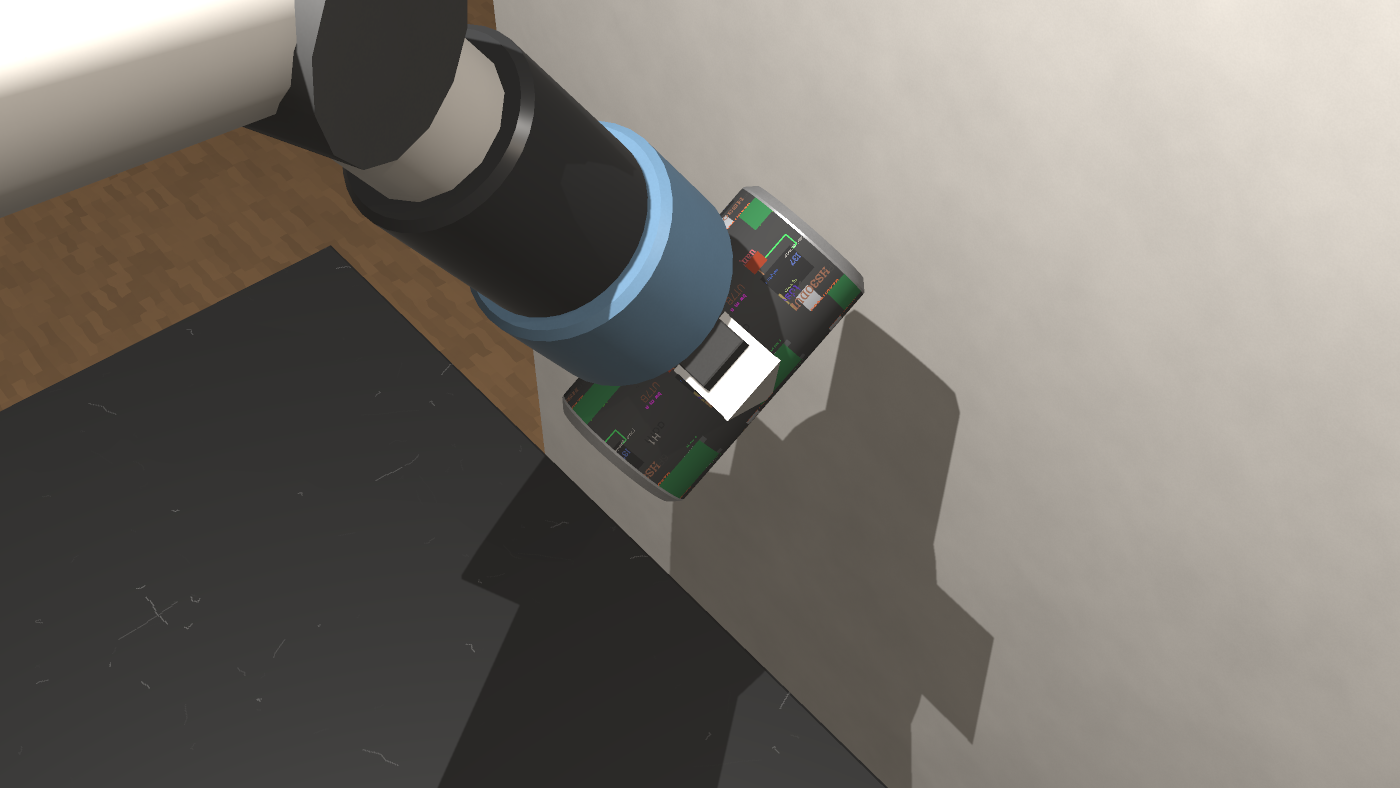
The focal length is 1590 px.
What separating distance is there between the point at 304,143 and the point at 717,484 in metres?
0.65

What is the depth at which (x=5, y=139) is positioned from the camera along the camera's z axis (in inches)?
11.48

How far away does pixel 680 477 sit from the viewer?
64.0cm

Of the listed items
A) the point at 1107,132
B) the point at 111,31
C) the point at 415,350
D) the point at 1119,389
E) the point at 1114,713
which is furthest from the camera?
the point at 415,350

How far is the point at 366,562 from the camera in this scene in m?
0.80

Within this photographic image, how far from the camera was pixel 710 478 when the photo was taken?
3.397 feet

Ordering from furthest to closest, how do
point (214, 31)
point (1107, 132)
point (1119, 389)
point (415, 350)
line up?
point (415, 350) → point (1119, 389) → point (1107, 132) → point (214, 31)

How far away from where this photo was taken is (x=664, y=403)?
62.7 centimetres

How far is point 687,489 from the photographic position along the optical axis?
0.65 meters

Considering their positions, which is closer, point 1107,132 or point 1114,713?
point 1107,132

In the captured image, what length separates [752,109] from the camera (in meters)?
0.79

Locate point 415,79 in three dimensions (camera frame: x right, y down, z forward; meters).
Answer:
(-0.076, -0.084, 0.427)

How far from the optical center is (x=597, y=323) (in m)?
0.54

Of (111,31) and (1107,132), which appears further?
(1107,132)

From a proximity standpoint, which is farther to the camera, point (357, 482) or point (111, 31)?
point (357, 482)

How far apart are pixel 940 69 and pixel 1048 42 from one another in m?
0.07

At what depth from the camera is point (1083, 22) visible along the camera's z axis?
1.933ft

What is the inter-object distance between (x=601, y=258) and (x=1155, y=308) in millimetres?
242

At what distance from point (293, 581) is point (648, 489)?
241 millimetres

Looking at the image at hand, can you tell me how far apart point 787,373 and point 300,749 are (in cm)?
28.7

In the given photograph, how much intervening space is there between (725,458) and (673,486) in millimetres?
364

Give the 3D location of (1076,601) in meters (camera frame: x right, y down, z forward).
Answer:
(0.184, 0.101, 0.776)

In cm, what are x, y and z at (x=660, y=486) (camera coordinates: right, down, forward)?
(-1.6, 3.7, 63.7)
